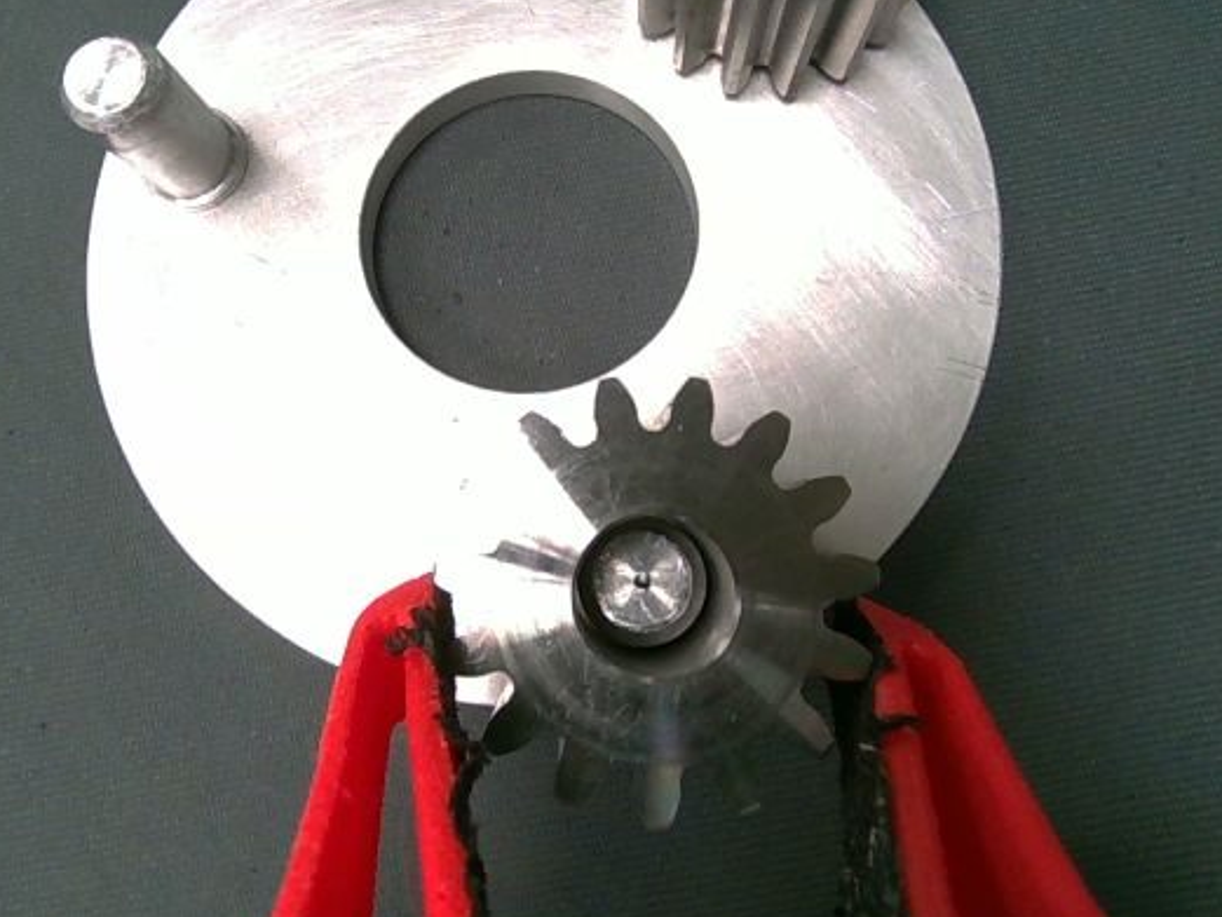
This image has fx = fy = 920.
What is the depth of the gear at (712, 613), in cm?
8.3
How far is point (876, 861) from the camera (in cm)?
7.0
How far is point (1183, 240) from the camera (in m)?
0.134
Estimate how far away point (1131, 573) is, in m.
0.126
